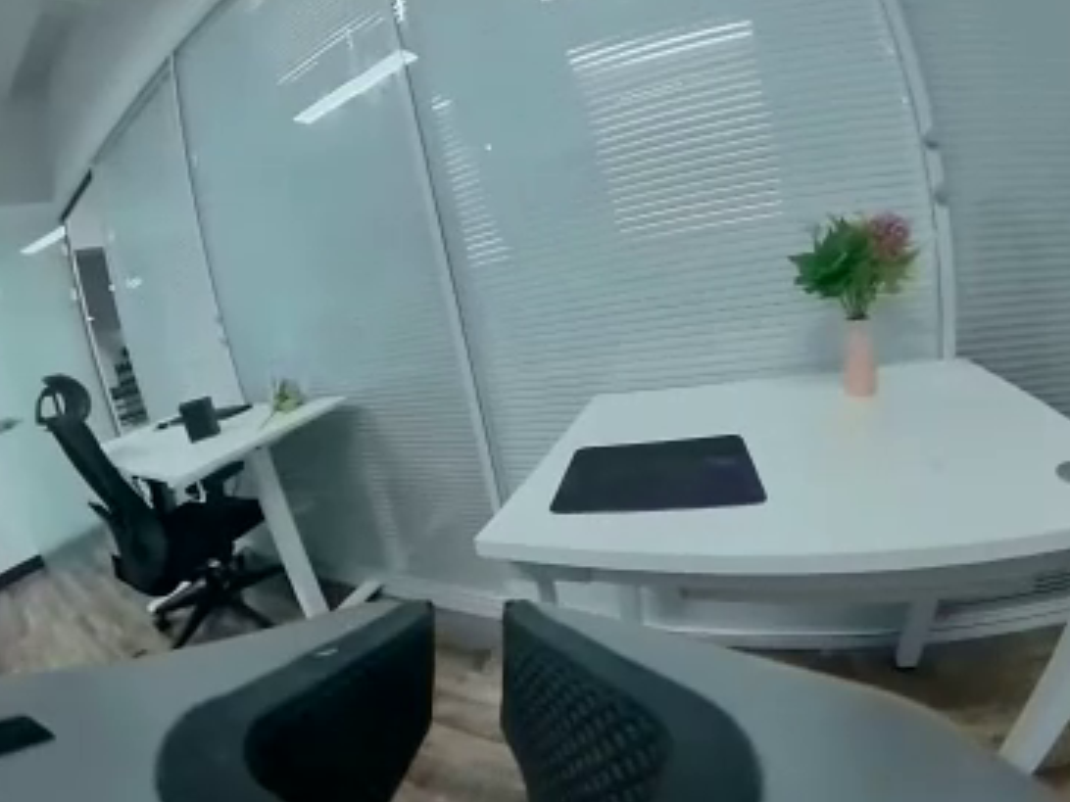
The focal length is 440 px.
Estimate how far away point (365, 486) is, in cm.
155.4
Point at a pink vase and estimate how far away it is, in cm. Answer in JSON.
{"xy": [859, 362], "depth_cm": 62.7}
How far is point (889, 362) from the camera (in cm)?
71.7
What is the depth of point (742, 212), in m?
0.807
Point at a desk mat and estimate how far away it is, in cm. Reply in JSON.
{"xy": [659, 477], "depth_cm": 57.5}
